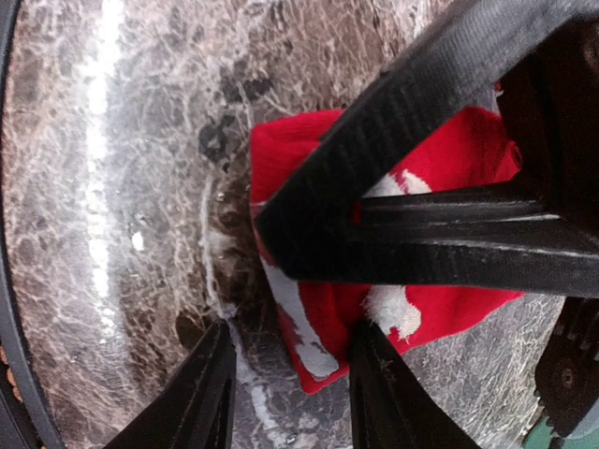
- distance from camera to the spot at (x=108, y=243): 76 millimetres
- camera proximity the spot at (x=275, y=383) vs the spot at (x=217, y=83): the spot at (x=217, y=83)
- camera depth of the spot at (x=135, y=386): 86 millimetres
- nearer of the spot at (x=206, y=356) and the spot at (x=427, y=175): the spot at (x=206, y=356)
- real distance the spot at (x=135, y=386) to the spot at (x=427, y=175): 112 millimetres
